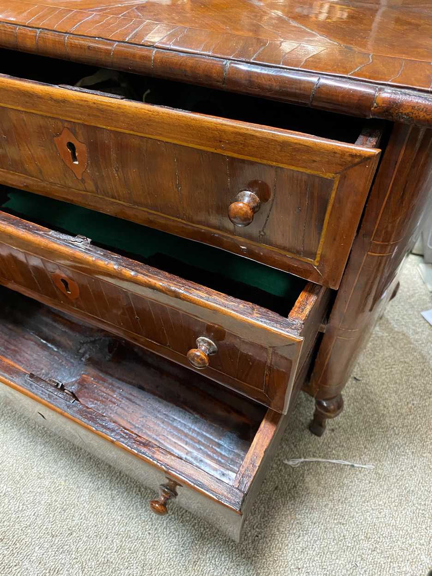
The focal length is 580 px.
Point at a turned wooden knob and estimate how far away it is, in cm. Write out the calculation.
Location: (163, 497)
Opposite edges: (155, 513), (173, 480)
Span in the image = sqrt((173 - 155)^2 + (513 - 480)^2) = 38 px
Actual span: about 4.6 cm
Distance from the camera = focal length * actual span / span in the image = 580 * 4.6 / 38 = 70.2 cm
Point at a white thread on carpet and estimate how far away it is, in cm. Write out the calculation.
Location: (344, 462)
Opposite edges: (284, 460), (374, 467)
Span in the image = sqrt((374 - 284)^2 + (467 - 460)^2) = 90 px
Actual span: about 13.3 cm
Distance from the camera = focal length * actual span / span in the image = 580 * 13.3 / 90 = 85.7 cm
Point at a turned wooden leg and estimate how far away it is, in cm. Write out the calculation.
Location: (325, 414)
Opposite edges: (311, 431), (340, 394)
Span in the image = sqrt((340 - 311)^2 + (431 - 394)^2) = 47 px
Actual span: about 6.7 cm
Distance from the camera = focal length * actual span / span in the image = 580 * 6.7 / 47 = 82.7 cm
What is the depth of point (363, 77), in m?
0.51
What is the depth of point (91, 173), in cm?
63.2
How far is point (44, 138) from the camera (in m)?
0.63
